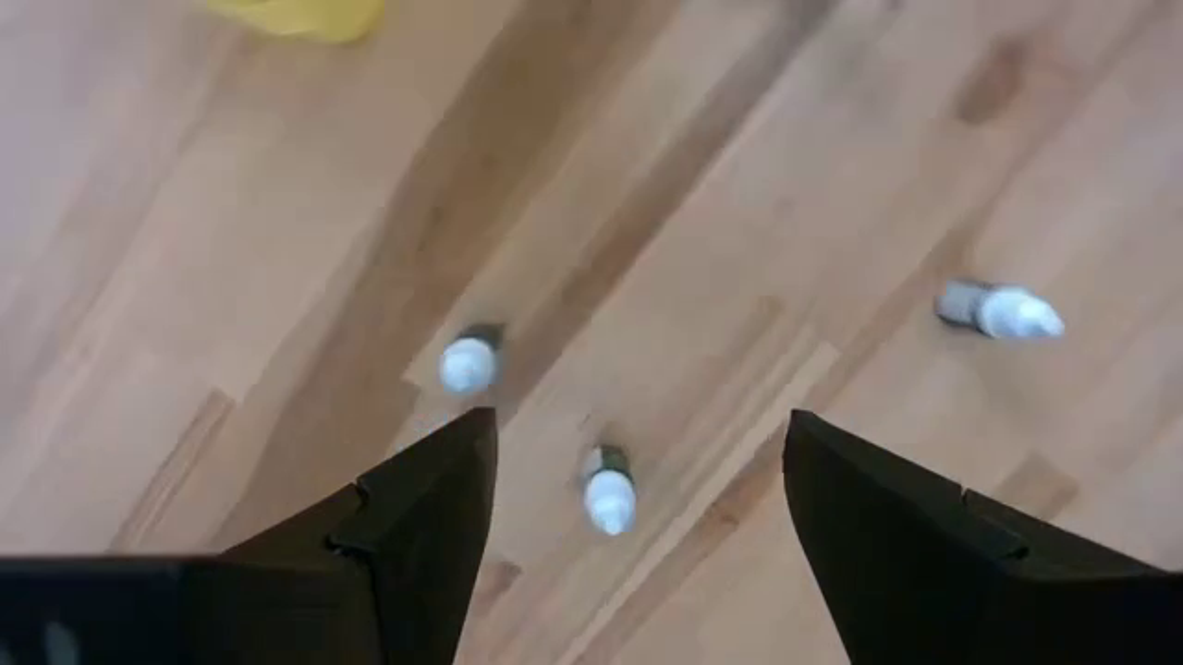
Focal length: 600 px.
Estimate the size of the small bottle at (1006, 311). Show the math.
True size ≈ 4.6 cm
Edges: (938, 304), (1059, 318)
Apparent size = √((1059 − 938)² + (318 − 304)²) = 122 px
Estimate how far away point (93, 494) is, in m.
0.24
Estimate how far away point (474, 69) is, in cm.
22.0
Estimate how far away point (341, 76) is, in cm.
21.9
